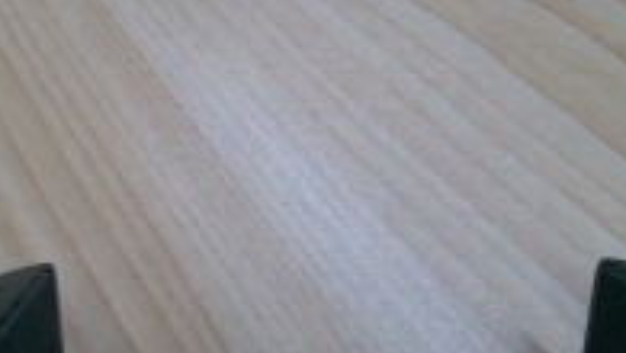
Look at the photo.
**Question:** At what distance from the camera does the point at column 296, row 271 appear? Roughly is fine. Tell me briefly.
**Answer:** The point at column 296, row 271 lies at roughly 0.11 metres from the camera.

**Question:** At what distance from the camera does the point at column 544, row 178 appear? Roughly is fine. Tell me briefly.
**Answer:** The point at column 544, row 178 lies at roughly 0.13 metres from the camera.

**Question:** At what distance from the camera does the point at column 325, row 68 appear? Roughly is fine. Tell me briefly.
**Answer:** The point at column 325, row 68 lies at roughly 0.14 metres from the camera.

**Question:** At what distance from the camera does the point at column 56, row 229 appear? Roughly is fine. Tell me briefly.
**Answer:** The point at column 56, row 229 lies at roughly 0.11 metres from the camera.

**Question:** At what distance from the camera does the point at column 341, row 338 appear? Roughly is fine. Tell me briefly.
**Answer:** The point at column 341, row 338 lies at roughly 0.11 metres from the camera.

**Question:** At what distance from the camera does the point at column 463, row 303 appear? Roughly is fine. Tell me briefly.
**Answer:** The point at column 463, row 303 lies at roughly 0.11 metres from the camera.

